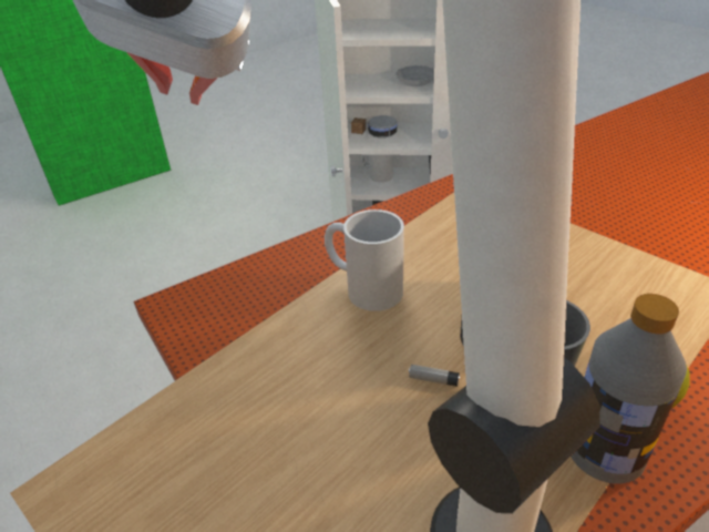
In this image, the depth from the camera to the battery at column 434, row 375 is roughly 609 millimeters.
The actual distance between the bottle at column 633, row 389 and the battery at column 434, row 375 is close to 204 millimeters.
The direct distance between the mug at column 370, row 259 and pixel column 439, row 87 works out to 1002 millimeters.
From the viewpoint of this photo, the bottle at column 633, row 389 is 449 millimeters away.
